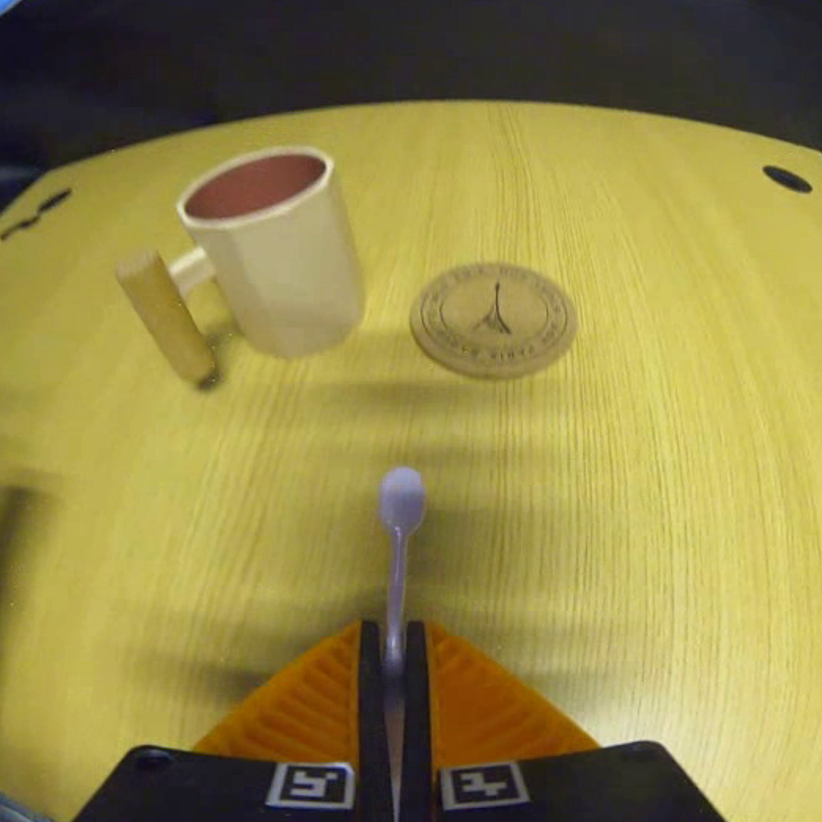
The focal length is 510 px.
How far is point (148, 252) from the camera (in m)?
0.181
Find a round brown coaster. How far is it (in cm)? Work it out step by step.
Pixel: (492, 315)
Opposite edges: (411, 320), (575, 320)
Apparent size = 575 - 411 = 164 px
Physical size ≈ 8.9 cm
Distance from the camera = focal length * physical size / apparent size = 510 * 8.9 / 164 = 27.7 cm
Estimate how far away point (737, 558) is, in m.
0.166
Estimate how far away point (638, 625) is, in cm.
16.3
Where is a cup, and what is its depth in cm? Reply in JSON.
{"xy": [288, 252], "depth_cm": 20.7}
